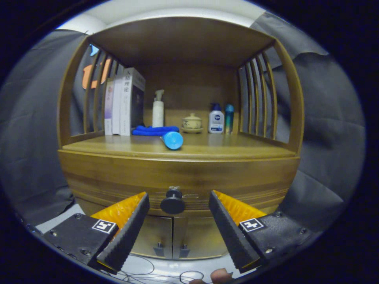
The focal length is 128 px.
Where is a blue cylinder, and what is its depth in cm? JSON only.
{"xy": [172, 140], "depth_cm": 21.1}
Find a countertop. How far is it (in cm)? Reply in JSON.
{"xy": [223, 150], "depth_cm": 22.3}
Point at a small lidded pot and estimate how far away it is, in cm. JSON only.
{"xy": [192, 123], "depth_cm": 44.9}
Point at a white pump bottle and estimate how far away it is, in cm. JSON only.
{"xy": [158, 110], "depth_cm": 46.5}
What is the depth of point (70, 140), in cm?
22.8
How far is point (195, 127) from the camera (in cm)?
45.4
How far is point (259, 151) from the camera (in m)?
0.21
